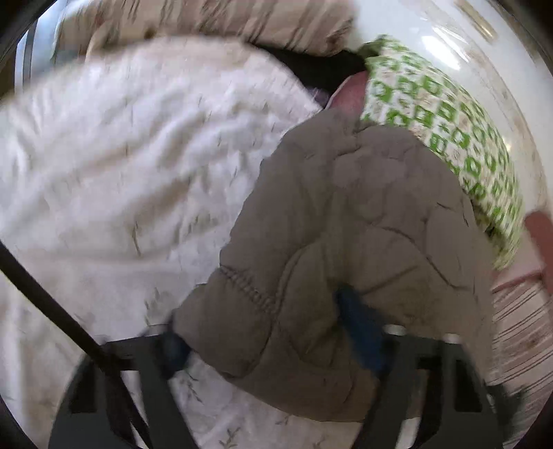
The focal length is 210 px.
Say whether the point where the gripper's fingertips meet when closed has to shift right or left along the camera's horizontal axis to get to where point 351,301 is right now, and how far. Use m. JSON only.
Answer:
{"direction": "right", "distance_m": 0.038}

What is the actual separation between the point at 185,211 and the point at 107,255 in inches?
2.68

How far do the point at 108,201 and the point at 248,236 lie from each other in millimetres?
108

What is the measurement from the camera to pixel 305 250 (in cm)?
11.2

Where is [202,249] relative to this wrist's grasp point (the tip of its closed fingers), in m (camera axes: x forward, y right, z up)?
(0.012, -0.051, 0.021)

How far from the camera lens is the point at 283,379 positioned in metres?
0.088

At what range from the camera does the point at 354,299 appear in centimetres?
9.8

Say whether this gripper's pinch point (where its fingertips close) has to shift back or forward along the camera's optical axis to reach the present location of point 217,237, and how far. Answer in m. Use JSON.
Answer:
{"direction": "forward", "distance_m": 0.025}

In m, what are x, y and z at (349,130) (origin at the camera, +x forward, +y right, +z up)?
(0.182, 0.073, 0.098)

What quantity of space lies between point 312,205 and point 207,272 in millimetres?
82

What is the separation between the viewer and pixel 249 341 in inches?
3.48

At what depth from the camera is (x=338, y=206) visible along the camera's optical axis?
5.26 inches

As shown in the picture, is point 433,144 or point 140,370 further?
point 433,144

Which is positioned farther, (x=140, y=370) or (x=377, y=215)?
(x=377, y=215)

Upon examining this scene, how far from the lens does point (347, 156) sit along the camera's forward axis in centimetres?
15.4

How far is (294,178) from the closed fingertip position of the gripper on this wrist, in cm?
7.0

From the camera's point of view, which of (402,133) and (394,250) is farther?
(402,133)

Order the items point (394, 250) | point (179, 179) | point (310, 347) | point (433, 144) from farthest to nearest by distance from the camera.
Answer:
point (433, 144), point (179, 179), point (394, 250), point (310, 347)

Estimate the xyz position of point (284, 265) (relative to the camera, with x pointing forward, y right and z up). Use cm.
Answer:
(10.6, 0.5, -1.7)

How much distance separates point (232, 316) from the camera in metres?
0.091

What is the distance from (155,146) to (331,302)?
0.192 m

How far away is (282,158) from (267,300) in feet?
0.322

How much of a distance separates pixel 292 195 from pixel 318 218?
0.067 feet

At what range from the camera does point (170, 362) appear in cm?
6.3

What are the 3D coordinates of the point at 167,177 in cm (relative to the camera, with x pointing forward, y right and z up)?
(15.4, -8.7, 4.4)

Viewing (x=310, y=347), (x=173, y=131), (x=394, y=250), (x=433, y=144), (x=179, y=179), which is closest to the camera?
(x=310, y=347)

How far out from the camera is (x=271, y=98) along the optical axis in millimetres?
319
